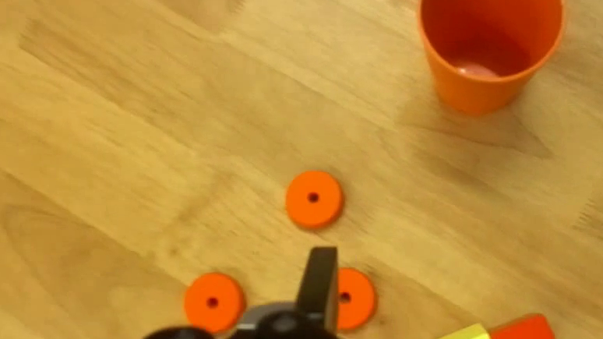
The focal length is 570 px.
The distance between the lens and the tapered orange cup at (474, 94) is 30.9 centimetres.
The camera sees the wooden table at (115, 152) at a depth of 40.7 centimetres.
The estimated distance from the tapered orange cup at (474, 94) to the wooden table at (115, 152) is 24.1 centimetres.
The camera is separated from point (422, 167) by 36.2 centimetres.
The straight-line distance between point (261, 115) and point (240, 153) is 2.9 centimetres.
Straight-line distance, point (230, 121) to point (422, 167): 13.2 centimetres.
Point (261, 115) lies at roughly 39.2 centimetres from the camera.
Along the camera's viewing axis, point (434, 270) is 34.6 centimetres out.
